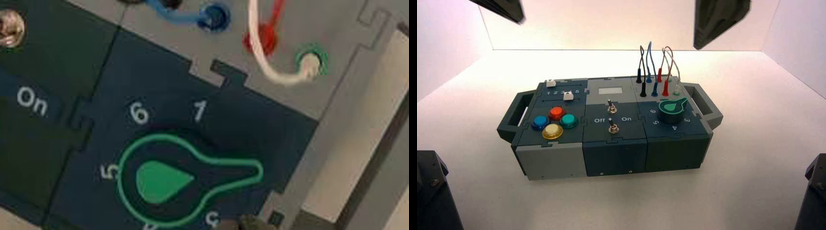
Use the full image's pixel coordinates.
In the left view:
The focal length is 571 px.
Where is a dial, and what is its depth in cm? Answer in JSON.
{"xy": [178, 179], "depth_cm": 24.9}
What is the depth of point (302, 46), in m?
0.25
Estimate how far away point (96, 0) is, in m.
0.26
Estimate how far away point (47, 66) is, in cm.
27.0
